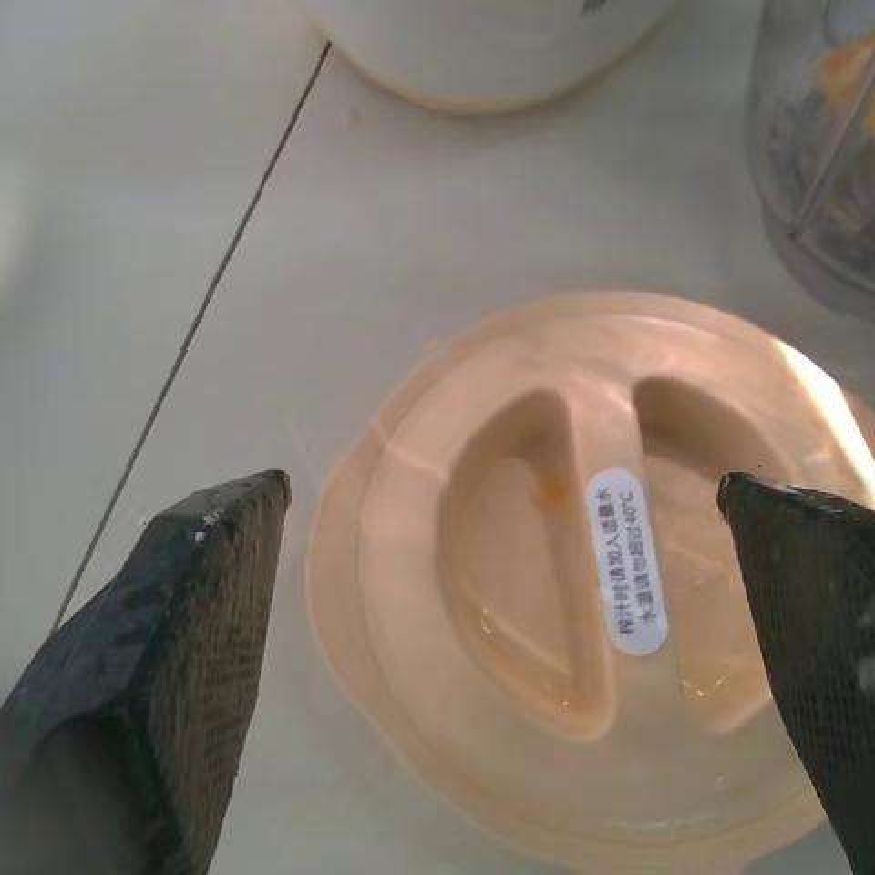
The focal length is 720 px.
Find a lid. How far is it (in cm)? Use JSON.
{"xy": [620, 566], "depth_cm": 15.0}
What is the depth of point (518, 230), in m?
0.215
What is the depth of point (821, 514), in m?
0.077
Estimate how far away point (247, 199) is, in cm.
22.9
